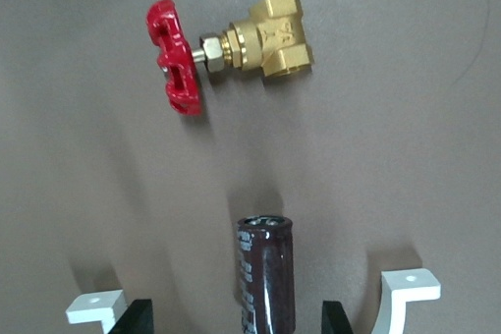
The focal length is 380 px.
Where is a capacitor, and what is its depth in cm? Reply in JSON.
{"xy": [264, 277], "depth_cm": 18.7}
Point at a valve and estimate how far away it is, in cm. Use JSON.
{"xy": [238, 48], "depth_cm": 17.5}
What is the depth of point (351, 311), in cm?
22.4
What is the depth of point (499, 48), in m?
0.20
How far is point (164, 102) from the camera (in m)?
0.21
